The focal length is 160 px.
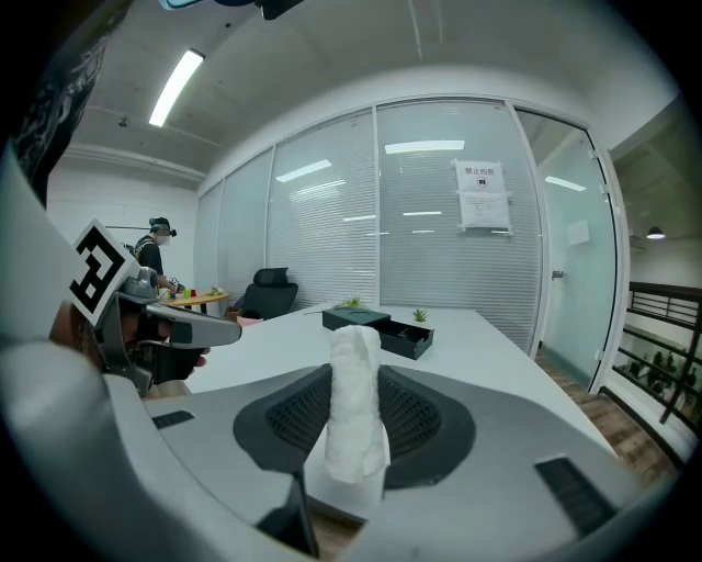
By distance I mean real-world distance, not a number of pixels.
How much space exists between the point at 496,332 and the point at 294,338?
78.6cm

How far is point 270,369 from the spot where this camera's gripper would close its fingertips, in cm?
35.8

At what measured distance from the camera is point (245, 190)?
5.450 feet

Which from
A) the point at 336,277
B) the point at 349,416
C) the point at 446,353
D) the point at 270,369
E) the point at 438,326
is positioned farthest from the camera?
the point at 336,277

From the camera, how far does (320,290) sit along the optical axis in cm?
131.3

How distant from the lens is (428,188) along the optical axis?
968mm

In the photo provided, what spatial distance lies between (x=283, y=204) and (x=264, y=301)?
2.993 feet

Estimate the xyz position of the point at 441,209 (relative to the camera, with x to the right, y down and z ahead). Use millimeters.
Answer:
(575, -484, 949)

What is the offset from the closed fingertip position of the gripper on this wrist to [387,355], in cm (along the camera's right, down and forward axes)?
(10.6, 15.0, 33.8)

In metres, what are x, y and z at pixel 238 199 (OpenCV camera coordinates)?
(-1.443, -1.066, 1.716)

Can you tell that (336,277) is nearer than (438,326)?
No

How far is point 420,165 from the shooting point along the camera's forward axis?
0.969 metres

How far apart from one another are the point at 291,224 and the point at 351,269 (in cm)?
72.1

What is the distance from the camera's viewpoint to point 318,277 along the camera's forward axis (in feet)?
4.308

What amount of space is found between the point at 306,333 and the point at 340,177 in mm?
1191

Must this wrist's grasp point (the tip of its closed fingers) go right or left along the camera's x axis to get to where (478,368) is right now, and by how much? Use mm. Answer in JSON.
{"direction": "right", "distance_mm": 321}

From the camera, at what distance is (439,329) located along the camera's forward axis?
622 millimetres

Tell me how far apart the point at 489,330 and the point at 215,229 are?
3109mm

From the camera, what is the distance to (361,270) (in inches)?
46.15

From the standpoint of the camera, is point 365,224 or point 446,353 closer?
point 446,353

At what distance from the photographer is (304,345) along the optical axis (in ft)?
1.679

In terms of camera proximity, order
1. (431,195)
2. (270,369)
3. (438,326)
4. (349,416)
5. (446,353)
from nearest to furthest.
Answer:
1. (349,416)
2. (270,369)
3. (446,353)
4. (438,326)
5. (431,195)

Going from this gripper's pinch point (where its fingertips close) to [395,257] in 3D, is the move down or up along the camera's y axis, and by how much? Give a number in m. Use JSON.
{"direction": "up", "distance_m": 0.229}

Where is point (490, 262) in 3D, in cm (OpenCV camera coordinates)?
(86.1, -12.9, 85.6)

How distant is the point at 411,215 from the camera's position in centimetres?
102.5

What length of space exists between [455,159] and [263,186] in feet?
5.935

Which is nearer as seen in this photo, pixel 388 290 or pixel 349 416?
pixel 349 416
